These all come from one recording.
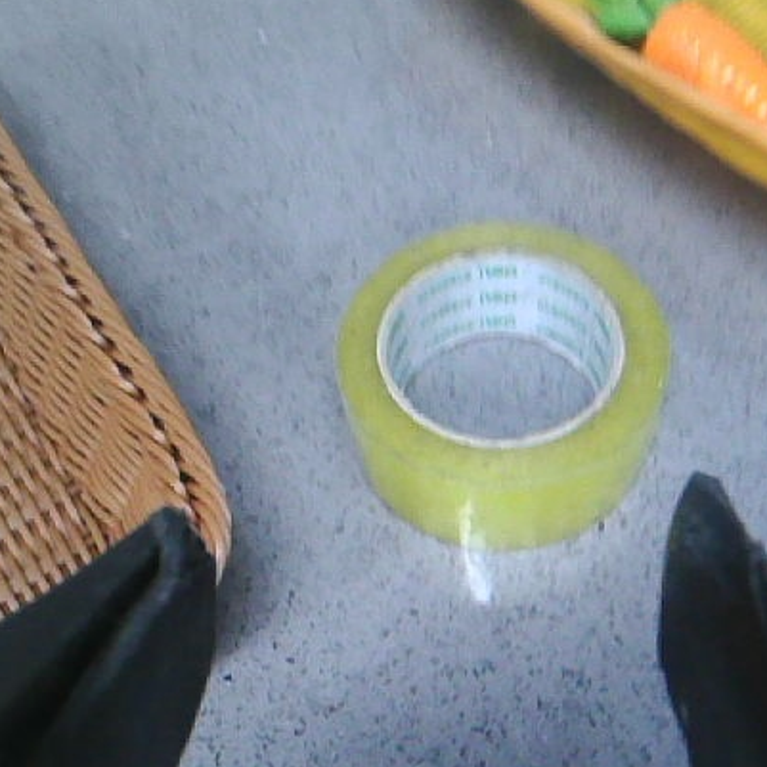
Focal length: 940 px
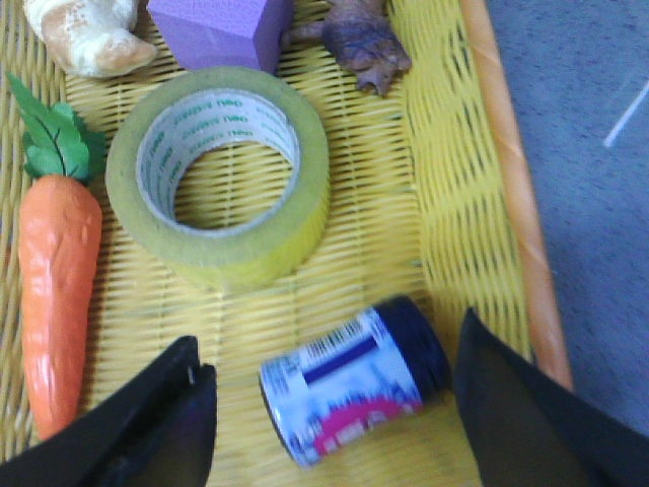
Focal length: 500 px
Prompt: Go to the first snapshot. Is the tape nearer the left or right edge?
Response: right

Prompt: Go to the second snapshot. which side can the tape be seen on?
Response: left

